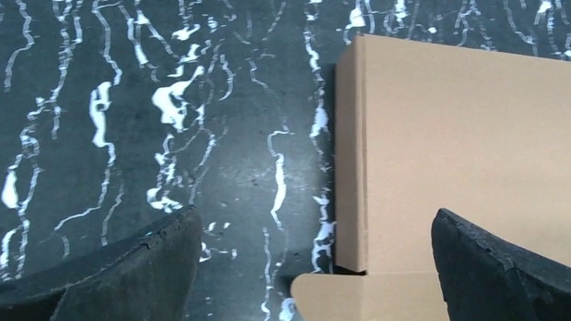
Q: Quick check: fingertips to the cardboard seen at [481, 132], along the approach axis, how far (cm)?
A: 14.7 centimeters or so.
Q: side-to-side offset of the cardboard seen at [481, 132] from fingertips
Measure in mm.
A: My estimate is 131 millimeters to the right.
